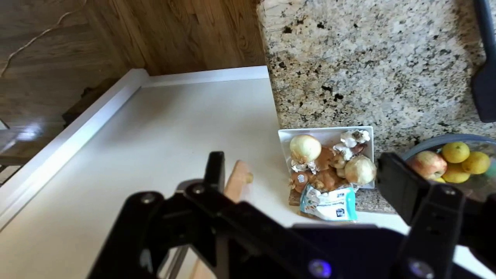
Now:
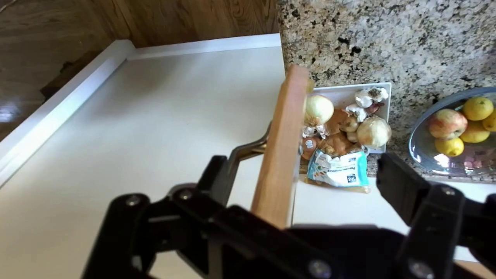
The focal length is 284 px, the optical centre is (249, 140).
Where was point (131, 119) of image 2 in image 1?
[141, 146]
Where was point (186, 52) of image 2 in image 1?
[195, 81]
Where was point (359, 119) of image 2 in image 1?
[345, 158]
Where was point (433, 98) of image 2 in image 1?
[415, 140]
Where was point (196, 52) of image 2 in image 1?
[204, 82]
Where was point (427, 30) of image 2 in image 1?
[401, 82]
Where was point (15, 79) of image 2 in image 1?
[40, 102]
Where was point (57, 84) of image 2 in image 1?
[77, 110]
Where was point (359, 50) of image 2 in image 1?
[341, 97]
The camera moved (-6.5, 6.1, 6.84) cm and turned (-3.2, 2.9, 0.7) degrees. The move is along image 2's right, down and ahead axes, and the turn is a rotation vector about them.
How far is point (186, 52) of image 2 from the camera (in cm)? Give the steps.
Same point in image 1: (195, 81)
Lens distortion: small
With the camera's turn undone = (195, 81) rotated by (3.2, -2.9, -0.7) degrees = (178, 64)
Parallax in y = 64 - 52 = 12 px
Pixels from centre = 64 - 140 = -76 px
Depth = (focal length × move down - pixels from centre × move ahead) / parallax = (284 × 6.1 - (-76) × 6.84) / 12 = (1732.4 - (-519.84)) / 12 = 2252.24 / 12 = 187.7 cm
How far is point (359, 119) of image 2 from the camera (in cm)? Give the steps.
Same point in image 1: (345, 158)
Lens distortion: small
With the camera's turn undone = (345, 158) rotated by (3.2, -2.9, -0.7) degrees = (329, 141)
Parallax in x = 329 - 359 = -30 px
Pixels from centre = 329 - 249 = 80 px
Depth = (focal length × move right - pixels from centre × move ahead) / parallax = (284 × (-6.5) - 80 × 6.84) / (-30) = (-1846 - 547.2) / (-30) = -2393.2 / (-30) = 79.8 cm
